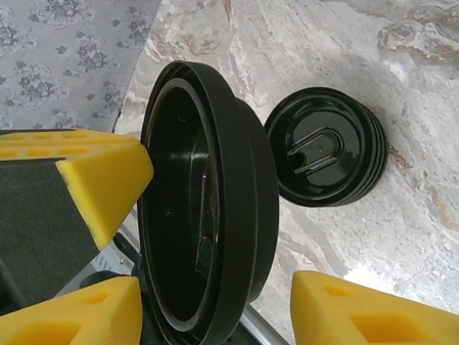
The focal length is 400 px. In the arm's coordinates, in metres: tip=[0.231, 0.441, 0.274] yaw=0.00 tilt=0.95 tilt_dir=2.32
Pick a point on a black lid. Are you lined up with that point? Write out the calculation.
Black lid: at (220, 202)
Spot straight below the gripper: (242, 286)
Error right in the image ~ -0.002 m
Error up in the image ~ 0.021 m
Image right, in the arm's axes = (cos(yaw), sin(yaw)) = (cos(0.00), sin(0.00)) = (1.000, 0.000)
Image up, in the arm's axes = (-sin(yaw), cos(yaw)) = (0.000, 1.000)
Move = error right * image right + error up * image up = -0.002 * (1.000, 0.000) + 0.021 * (0.000, 1.000) = (-0.002, 0.021) m
New position = tip + move = (0.231, 0.441) + (-0.002, 0.021) = (0.229, 0.462) m
Distance to move = sqrt((-0.002)**2 + 0.021**2) = 0.021 m
Lined up (within 0.02 m)? 0.021 >= 0.02, so no
